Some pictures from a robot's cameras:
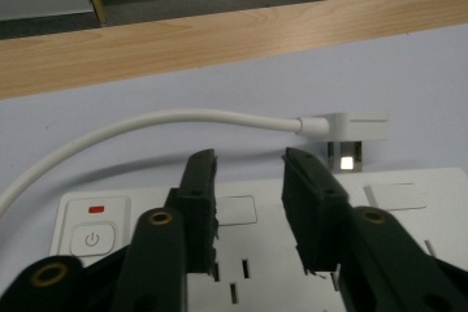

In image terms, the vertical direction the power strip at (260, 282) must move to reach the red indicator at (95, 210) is up.
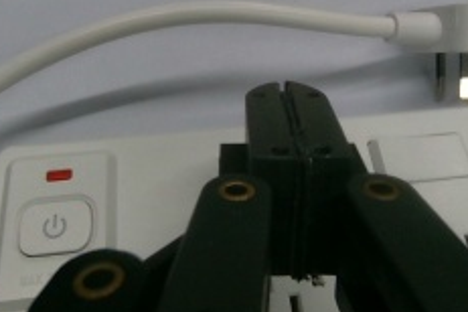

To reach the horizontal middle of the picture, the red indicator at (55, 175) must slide right.
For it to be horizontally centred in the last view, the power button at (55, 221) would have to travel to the right.
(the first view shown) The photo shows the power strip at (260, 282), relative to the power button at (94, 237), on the right.
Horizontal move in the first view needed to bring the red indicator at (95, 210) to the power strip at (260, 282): right.
